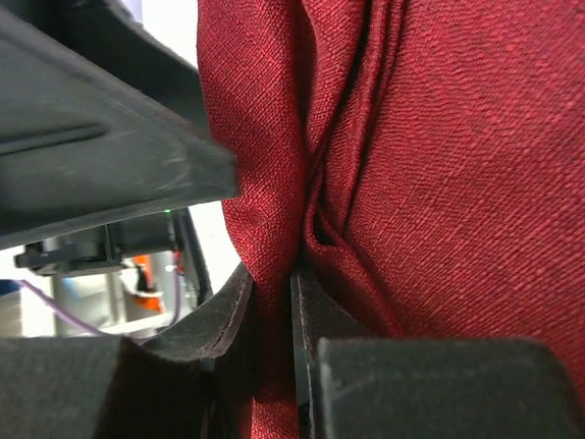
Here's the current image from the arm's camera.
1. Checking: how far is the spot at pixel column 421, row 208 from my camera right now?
It's roughly 9.5 centimetres from the lens.
